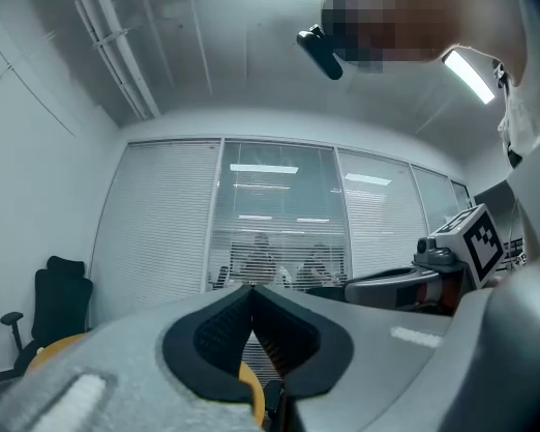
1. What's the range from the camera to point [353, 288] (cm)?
I'd say 16.1 centimeters.
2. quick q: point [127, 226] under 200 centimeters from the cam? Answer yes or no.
Yes.
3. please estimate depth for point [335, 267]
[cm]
It's about 114.2 centimeters away.
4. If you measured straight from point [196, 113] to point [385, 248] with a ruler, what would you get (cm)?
The distance is about 229.7 centimeters.
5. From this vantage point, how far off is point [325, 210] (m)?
Estimated at 1.260 meters.
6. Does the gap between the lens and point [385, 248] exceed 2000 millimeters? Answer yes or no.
No.
